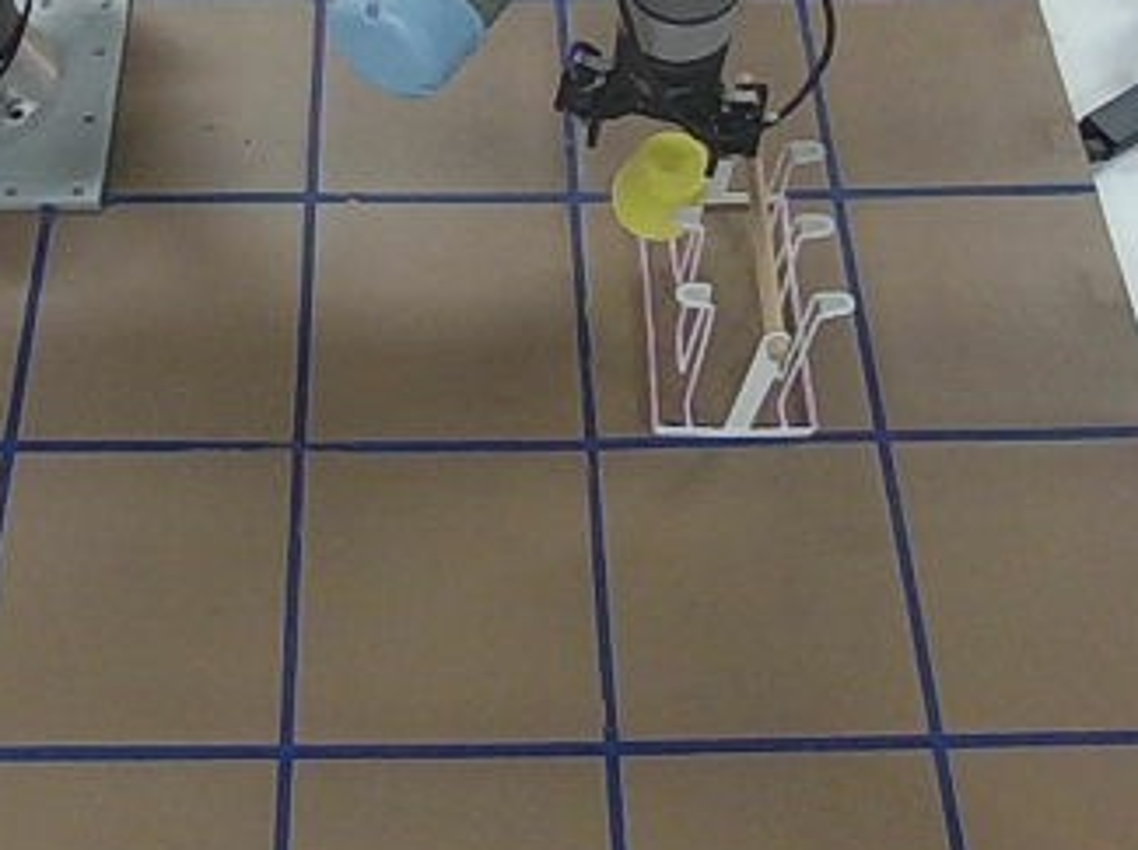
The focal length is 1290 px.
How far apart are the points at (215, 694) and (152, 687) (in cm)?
4.8
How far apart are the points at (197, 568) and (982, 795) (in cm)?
60.1
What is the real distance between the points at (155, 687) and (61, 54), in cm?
59.3
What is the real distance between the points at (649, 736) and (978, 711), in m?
0.244
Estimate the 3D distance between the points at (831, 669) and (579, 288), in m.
0.368
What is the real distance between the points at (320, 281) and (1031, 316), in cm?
61.7
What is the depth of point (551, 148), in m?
1.209
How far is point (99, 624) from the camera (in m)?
0.994
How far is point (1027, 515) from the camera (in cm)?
102.8
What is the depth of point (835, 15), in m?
1.283
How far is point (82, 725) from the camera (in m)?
0.954
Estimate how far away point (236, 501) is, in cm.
103.8
